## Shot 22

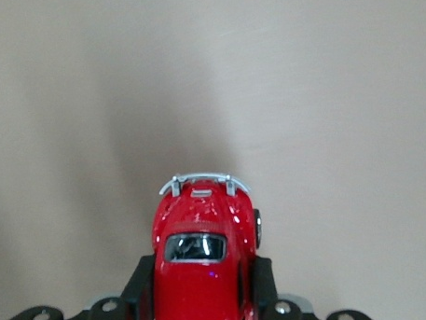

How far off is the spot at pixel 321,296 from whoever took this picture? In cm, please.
Approximately 28.2 cm.
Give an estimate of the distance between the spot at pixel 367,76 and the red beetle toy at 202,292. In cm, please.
Around 20.6 cm.
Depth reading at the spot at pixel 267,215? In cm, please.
About 27.2 cm.
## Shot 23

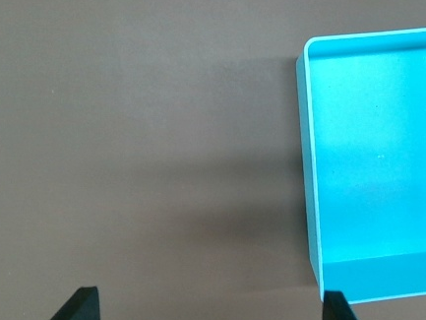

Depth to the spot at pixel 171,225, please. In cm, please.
Roughly 54.8 cm.
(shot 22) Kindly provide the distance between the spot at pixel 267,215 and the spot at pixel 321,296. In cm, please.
About 7.9 cm, straight-line.
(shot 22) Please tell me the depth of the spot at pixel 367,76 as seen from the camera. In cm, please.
26.0 cm from the camera.
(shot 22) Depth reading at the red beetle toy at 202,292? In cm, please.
That's 13.2 cm.
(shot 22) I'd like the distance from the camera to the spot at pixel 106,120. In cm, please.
It's roughly 26.2 cm from the lens.
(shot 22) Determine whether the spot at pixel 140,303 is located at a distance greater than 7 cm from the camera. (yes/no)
yes
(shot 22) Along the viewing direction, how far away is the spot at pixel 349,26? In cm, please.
That's 25.5 cm.
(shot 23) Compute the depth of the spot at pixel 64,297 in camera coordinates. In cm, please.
57.0 cm.
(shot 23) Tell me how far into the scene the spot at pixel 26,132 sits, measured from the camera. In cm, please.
Depth: 53.4 cm.
